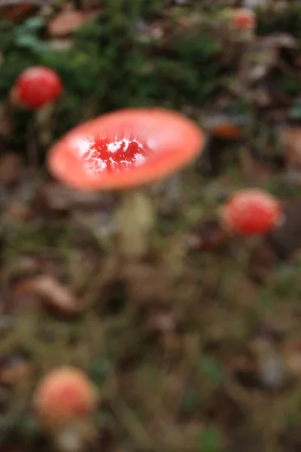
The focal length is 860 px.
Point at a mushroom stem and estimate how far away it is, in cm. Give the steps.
Pixel: (134, 223)
Endpoints: (132, 258), (136, 190)
Apparent span = √((136 − 132)² + (258 − 190)²) = 68 px
Actual span ≈ 5.6 cm
Depth = focal length × actual span / apparent span = 860 × 5.6 / 68 = 70.8 cm
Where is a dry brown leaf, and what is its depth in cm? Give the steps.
Pixel: (51, 294)
Endpoints: (22, 281), (82, 307)
Apparent span = √((82 − 22)² + (307 − 281)²) = 65 px
Actual span ≈ 5.4 cm
Depth = focal length × actual span / apparent span = 860 × 5.4 / 65 = 71.4 cm
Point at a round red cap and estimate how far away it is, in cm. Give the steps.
Pixel: (250, 212)
Endpoints: (220, 215), (281, 209)
Apparent span = √((281 − 220)² + (215 − 209)²) = 61 px
Actual span ≈ 4.8 cm
Depth = focal length × actual span / apparent span = 860 × 4.8 / 61 = 67.7 cm
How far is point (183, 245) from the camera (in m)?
0.734
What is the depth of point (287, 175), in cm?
81.2
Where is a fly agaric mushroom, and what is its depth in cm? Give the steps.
Pixel: (127, 162)
Endpoints: (79, 189), (190, 120)
Apparent span = √((190 − 79)² + (189 − 120)²) = 131 px
Actual span ≈ 9.4 cm
Depth = focal length × actual span / apparent span = 860 × 9.4 / 131 = 61.7 cm
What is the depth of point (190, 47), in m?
0.917
